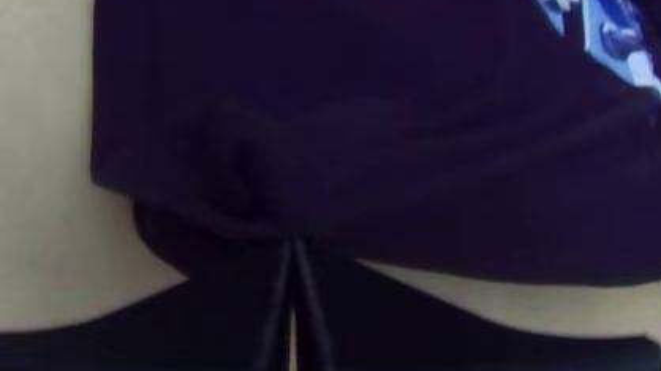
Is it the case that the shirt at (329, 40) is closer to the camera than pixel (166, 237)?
No.
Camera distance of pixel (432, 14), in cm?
Pixel (432, 14) has a depth from the camera of 26.8 cm.
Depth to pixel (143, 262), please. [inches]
Measured from the camera, pixel (143, 262) is 7.7 in away.
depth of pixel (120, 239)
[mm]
Pixel (120, 239) is at a depth of 193 mm.
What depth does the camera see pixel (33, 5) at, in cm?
The range from the camera to pixel (33, 5) is 18.6 cm.
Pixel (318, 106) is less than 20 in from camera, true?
Yes.
